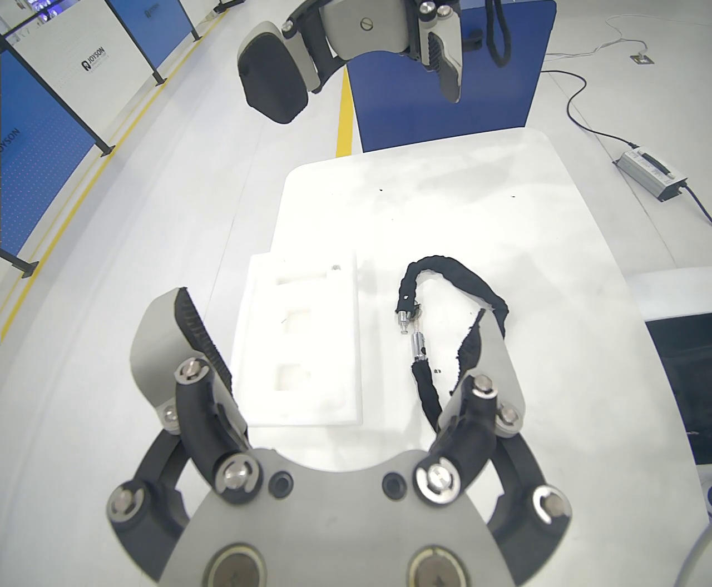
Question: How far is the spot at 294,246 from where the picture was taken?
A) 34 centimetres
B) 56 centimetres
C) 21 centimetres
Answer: B

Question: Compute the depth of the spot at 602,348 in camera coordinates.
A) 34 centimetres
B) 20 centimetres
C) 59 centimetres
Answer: A

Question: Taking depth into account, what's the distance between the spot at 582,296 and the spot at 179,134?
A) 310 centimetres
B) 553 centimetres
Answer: A

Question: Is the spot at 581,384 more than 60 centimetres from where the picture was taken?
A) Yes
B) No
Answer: B

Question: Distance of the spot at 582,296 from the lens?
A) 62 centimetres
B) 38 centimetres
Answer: B

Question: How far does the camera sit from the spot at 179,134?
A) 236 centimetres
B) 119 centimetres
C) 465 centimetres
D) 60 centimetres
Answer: A

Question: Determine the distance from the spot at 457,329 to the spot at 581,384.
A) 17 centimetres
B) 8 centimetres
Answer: A

